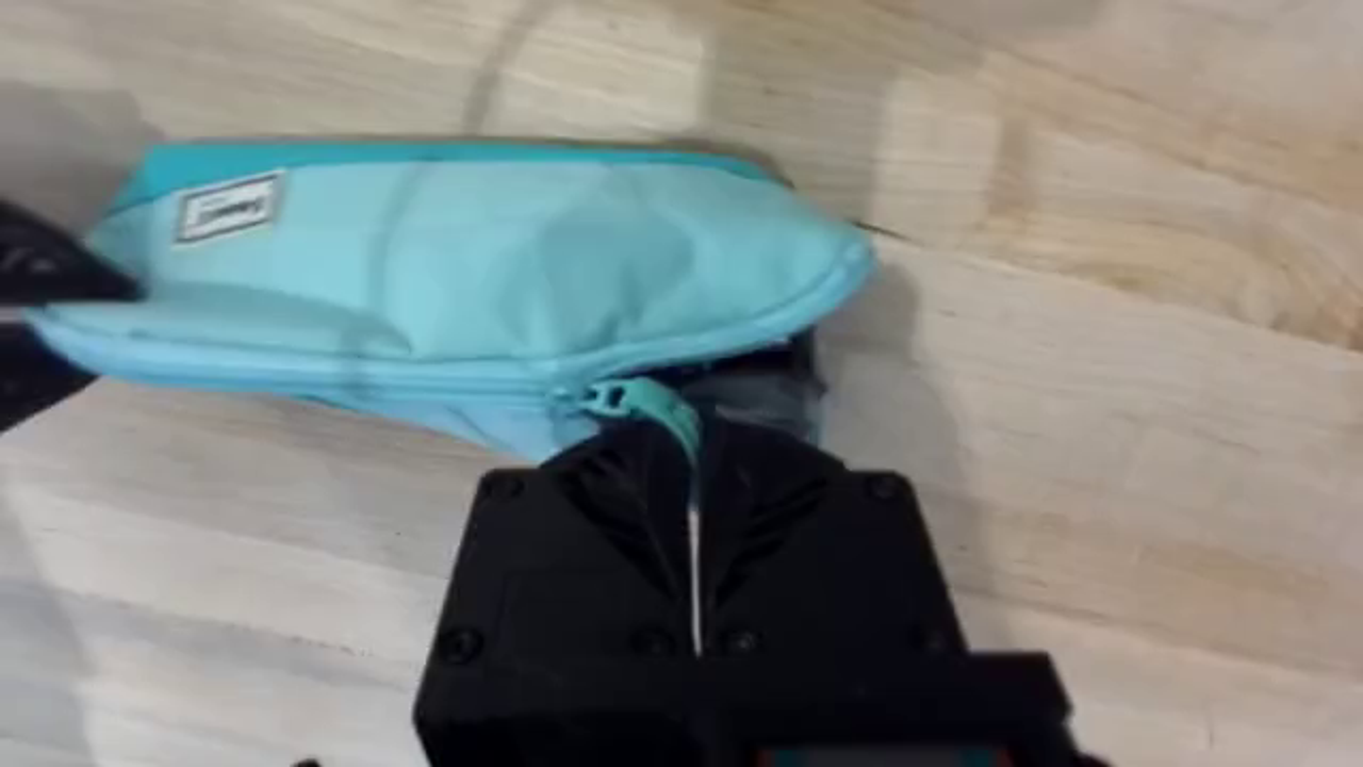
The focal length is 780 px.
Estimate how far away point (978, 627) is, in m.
0.328
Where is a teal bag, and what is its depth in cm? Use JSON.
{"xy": [433, 286], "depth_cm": 20.5}
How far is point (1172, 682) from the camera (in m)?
0.337
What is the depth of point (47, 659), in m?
0.337
